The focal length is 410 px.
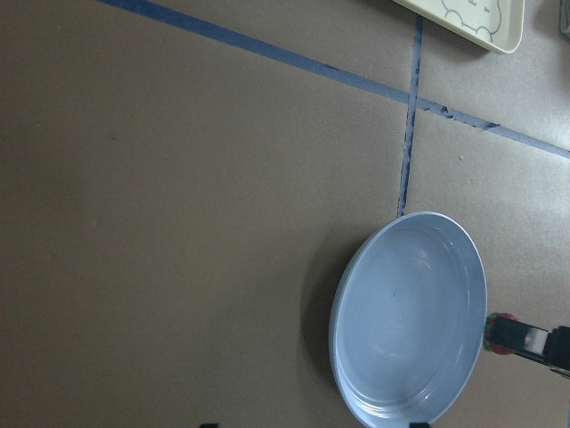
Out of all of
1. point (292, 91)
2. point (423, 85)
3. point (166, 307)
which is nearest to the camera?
point (166, 307)

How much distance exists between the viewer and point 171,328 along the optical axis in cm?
27.5

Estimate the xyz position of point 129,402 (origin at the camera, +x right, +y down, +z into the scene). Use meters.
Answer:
(-0.099, 0.119, 0.264)

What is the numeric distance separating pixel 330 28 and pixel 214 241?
0.633 feet

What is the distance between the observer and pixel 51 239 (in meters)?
0.235

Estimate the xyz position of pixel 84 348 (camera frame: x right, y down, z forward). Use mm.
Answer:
(-120, 79, 248)

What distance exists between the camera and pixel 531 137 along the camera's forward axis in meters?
0.494

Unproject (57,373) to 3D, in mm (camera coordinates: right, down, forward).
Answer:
(-133, 91, 241)

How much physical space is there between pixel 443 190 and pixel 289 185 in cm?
18.4

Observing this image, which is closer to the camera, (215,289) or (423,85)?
(215,289)

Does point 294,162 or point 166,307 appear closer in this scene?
point 166,307

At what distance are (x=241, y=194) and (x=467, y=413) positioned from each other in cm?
36.5

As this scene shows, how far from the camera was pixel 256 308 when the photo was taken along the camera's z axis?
1.015 feet

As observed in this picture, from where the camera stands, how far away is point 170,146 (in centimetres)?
26.8

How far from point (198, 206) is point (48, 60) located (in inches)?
4.71

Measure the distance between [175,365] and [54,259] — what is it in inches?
4.08

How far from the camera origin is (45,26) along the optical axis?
8.98 inches

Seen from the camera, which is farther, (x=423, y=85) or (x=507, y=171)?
(x=507, y=171)

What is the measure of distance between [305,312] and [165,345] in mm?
112

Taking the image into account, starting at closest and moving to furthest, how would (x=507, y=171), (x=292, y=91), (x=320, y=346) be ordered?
(x=292, y=91), (x=320, y=346), (x=507, y=171)

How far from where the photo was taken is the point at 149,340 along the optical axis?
26.8 cm

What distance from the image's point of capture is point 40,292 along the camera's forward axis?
0.768 feet

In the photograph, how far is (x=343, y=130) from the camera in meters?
0.344
